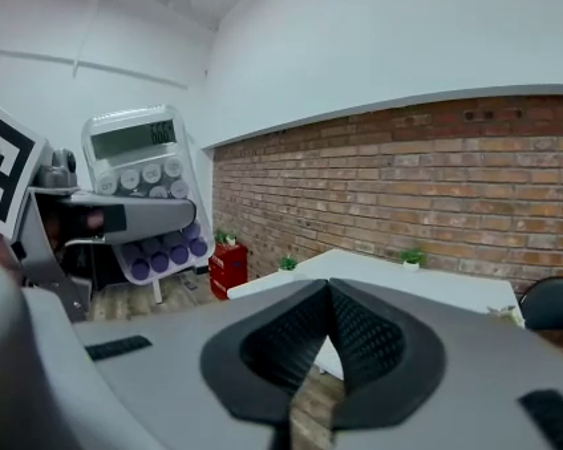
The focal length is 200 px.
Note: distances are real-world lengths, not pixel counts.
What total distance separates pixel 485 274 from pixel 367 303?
32.82 inches

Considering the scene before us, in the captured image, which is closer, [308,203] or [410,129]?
[410,129]

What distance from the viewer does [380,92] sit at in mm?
583

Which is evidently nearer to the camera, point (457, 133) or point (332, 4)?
point (457, 133)

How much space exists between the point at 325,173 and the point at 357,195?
0.228 metres

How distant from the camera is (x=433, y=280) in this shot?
1.972 feet

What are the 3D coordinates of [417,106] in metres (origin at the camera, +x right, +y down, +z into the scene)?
(0.542, -0.469, 0.592)

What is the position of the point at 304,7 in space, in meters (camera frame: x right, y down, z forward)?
(0.060, -1.289, 0.770)

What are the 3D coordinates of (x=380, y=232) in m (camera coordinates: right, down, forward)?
(0.435, 0.049, 0.831)

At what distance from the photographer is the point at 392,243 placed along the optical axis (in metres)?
0.793

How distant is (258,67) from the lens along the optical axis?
3.791 ft

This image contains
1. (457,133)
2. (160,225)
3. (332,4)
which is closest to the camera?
(160,225)

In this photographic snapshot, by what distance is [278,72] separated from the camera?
39.67 inches

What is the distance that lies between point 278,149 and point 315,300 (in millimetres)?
1311

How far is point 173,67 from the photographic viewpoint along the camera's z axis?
1717mm

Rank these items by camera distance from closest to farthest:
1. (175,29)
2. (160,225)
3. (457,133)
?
(160,225)
(457,133)
(175,29)

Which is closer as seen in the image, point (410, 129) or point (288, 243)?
point (410, 129)

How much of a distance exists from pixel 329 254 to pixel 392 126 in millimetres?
668

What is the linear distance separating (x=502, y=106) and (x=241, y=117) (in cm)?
153.9

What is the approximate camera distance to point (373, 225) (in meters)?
0.849

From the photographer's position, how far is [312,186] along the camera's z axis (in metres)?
1.104

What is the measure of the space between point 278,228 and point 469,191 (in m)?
1.117

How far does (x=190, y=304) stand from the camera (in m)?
1.806
